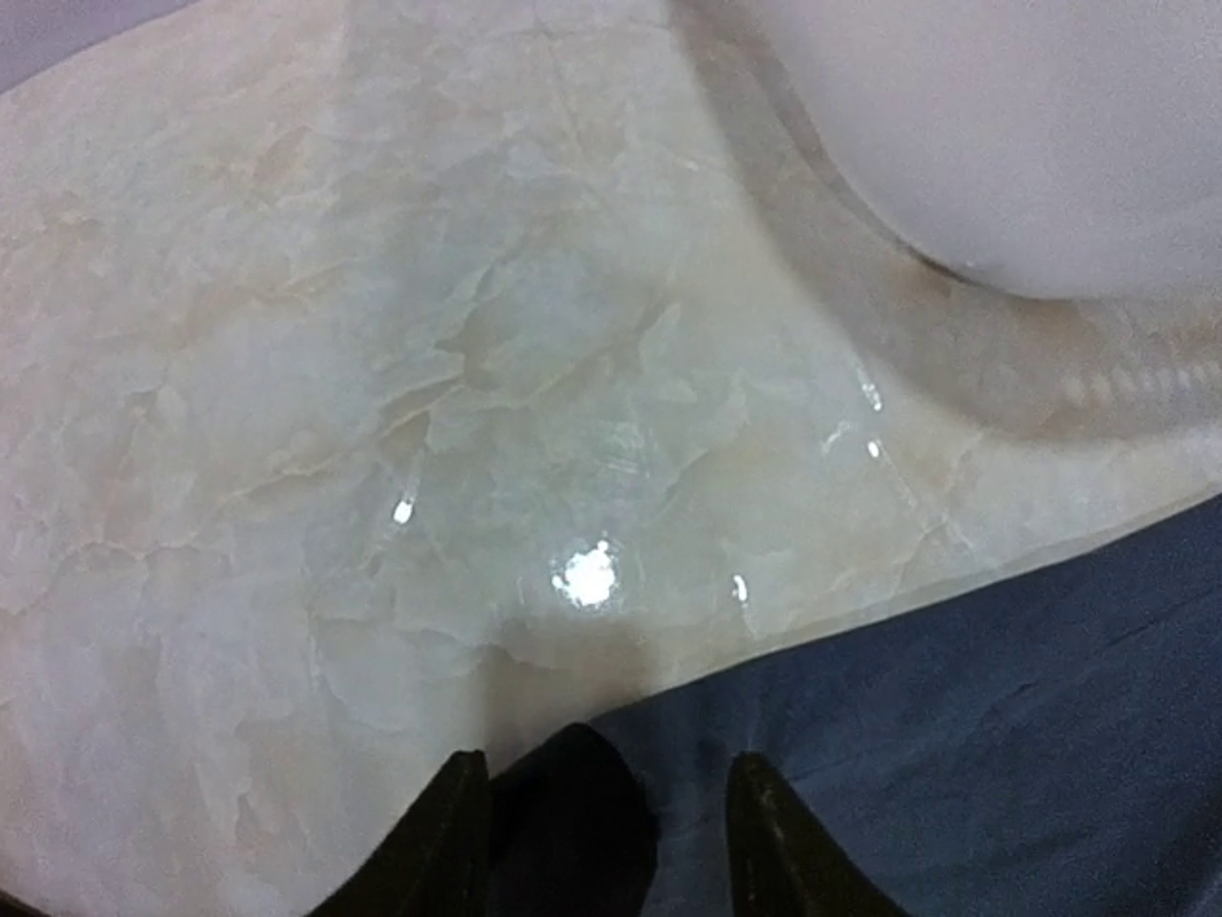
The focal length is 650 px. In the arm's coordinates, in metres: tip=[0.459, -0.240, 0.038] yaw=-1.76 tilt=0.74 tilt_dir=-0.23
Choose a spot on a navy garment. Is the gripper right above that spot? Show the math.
Navy garment: pixel (1003, 746)
Where the gripper would land: (600, 750)
Gap right in the picture ≈ 0.099 m
Gap up in the picture ≈ -0.008 m
Picture right, in the arm's axes = (cos(yaw), sin(yaw)) = (cos(-1.76), sin(-1.76)) = (-0.188, -0.982)
Picture up, in the arm's axes = (-sin(yaw), cos(yaw)) = (0.982, -0.188)
Move = gap right · picture right + gap up · picture up = 0.099 · (-0.188, -0.982) + (-0.008) · (0.982, -0.188) = (-0.026, -0.096) m
Goal = tip + move = (0.459, -0.240) + (-0.026, -0.096) = (0.433, -0.336) m
Distance to move = √((-0.026)² + (-0.096)²) = 0.099 m
Lined up (within 0.02 m)? 0.099 ≥ 0.02, so no
